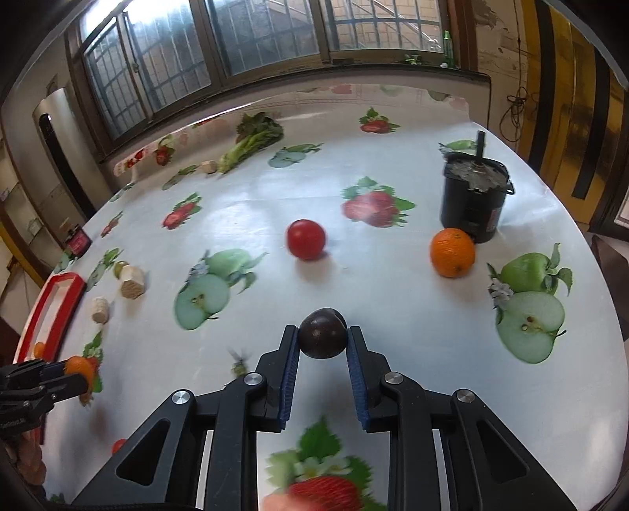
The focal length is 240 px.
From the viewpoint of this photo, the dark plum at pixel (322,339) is 11 centimetres away.
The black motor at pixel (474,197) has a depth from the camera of 15 centimetres.
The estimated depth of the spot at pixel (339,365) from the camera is 14 centimetres.
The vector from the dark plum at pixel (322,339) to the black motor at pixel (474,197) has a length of 15 centimetres.
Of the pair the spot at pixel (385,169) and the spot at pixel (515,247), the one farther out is the spot at pixel (385,169).
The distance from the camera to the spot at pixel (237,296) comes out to 19 centimetres.
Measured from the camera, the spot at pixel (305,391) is 13 centimetres away.
